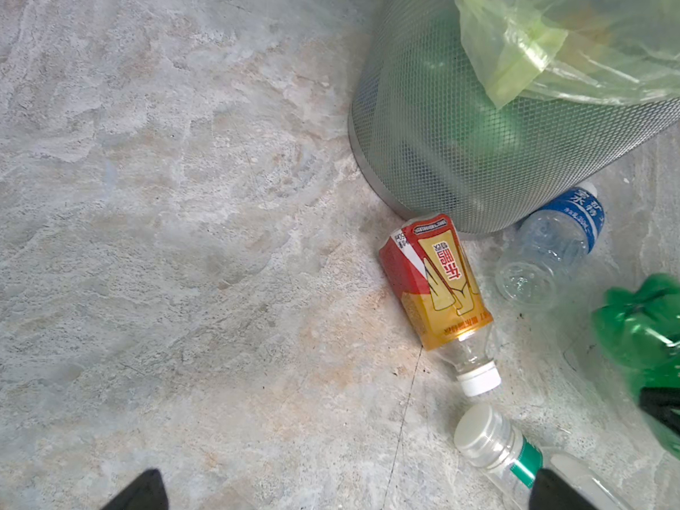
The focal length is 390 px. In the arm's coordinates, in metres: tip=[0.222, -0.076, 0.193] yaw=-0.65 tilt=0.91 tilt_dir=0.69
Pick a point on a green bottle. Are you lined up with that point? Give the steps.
Green bottle: at (657, 333)
Going straight down, the gripper lands at: (262, 462)
Offset right in the image ≈ 0.224 m
Offset up in the image ≈ 0.067 m
Image right, in the arm's axes = (cos(yaw), sin(yaw)) = (cos(-0.65), sin(-0.65)) = (0.796, -0.605)
Image up, in the arm's axes = (-sin(yaw), cos(yaw)) = (0.605, 0.796)
Move = offset right × image right + offset up × image up = 0.224 × (0.796, -0.605) + 0.067 × (0.605, 0.796) = (0.219, -0.082) m
Target = tip + move = (0.222, -0.076) + (0.219, -0.082) = (0.441, -0.158) m
Length of the move = √(0.219² + (-0.082)²) = 0.234 m
Lined up (within 0.02 m)? 0.234 ≥ 0.02, so no
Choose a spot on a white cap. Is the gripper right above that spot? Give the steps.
White cap: at (480, 380)
Going straight down, the gripper lands at: (262, 462)
Offset right in the image ≈ 0.152 m
Offset up in the image ≈ 0.049 m
Image right, in the arm's axes = (cos(yaw), sin(yaw)) = (cos(-0.65), sin(-0.65)) = (0.796, -0.605)
Image up, in the arm's axes = (-sin(yaw), cos(yaw)) = (0.605, 0.796)
Move = offset right × image right + offset up × image up = 0.152 × (0.796, -0.605) + 0.049 × (0.605, 0.796) = (0.151, -0.053) m
Target = tip + move = (0.222, -0.076) + (0.151, -0.053) = (0.373, -0.129) m
Length of the move = √(0.151² + (-0.053)²) = 0.160 m
Lined up (within 0.02 m)? 0.160 ≥ 0.02, so no
